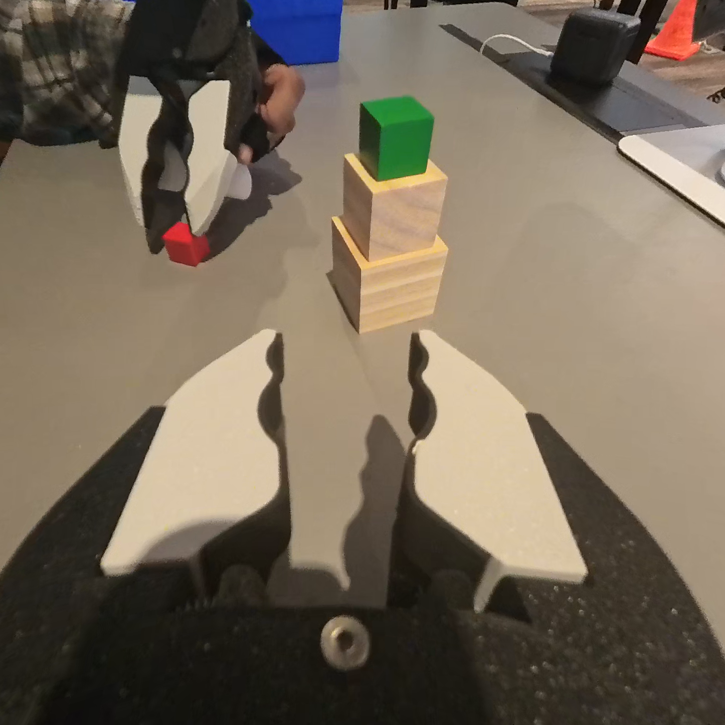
Is pixel x=226, y=428 nearer to the camera than pixel x=12, y=151, or the other way round?

pixel x=226, y=428

Depth-wise, which is further back, pixel x=148, y=310 or pixel x=120, y=177?

pixel x=120, y=177

Measured from the camera, is pixel x=45, y=100 farther than pixel x=622, y=378? Write 1 for yes and 0 for no.

1

Say the depth of pixel x=414, y=324. I need it in centimeters. Number only.

25.6

What's the straight distance from pixel x=120, y=177 over to pixel x=45, y=100 in centimeters? Number only.

9.0

how far pixel x=148, y=310 from pixel x=226, y=428
I need it in centimeters. Number only.

20.9

